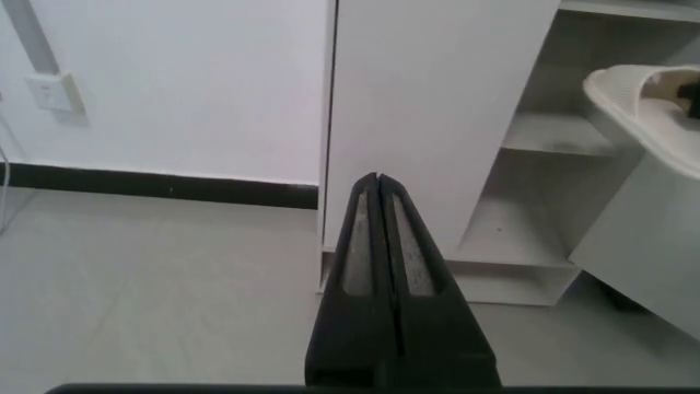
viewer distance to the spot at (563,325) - 58.6cm.
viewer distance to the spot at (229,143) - 63.4cm.
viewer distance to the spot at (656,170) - 40.2cm.
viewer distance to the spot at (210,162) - 65.6cm.
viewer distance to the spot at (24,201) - 65.9cm.
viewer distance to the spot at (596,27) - 50.6cm.
